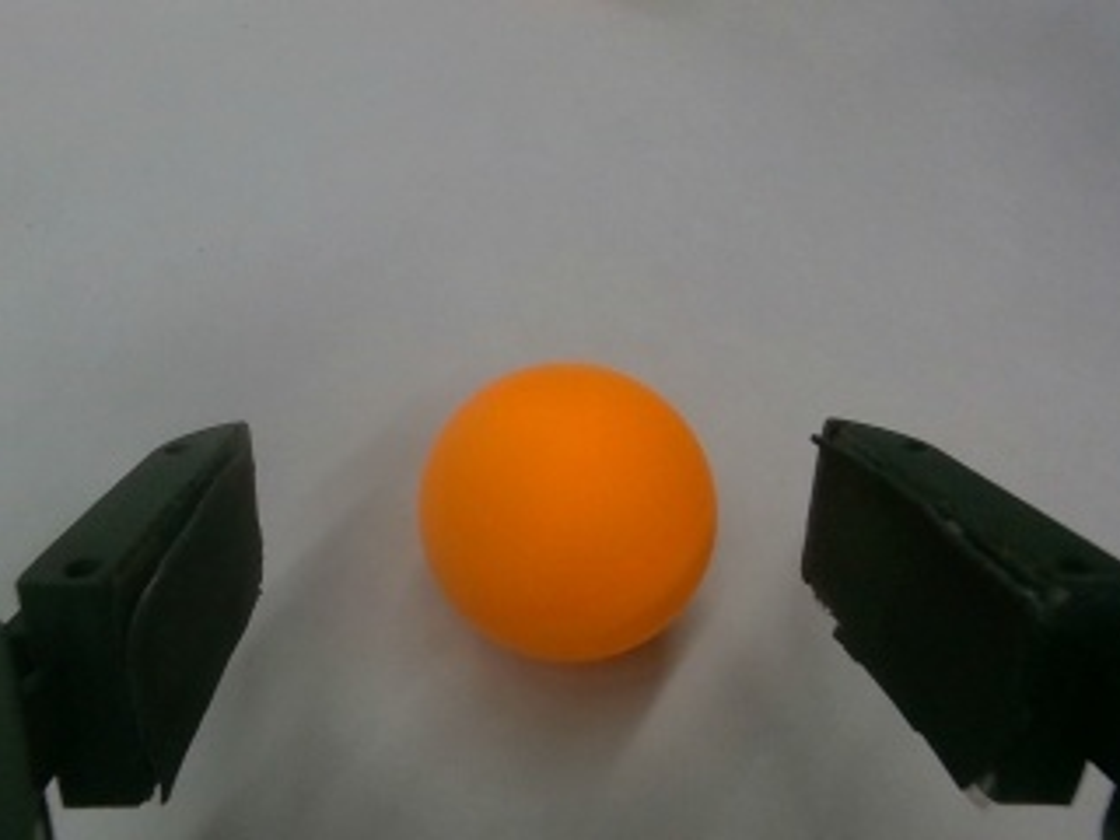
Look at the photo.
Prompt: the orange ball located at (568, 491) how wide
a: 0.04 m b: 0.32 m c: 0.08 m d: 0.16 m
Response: a

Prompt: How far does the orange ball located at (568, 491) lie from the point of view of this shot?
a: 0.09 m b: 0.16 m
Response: a

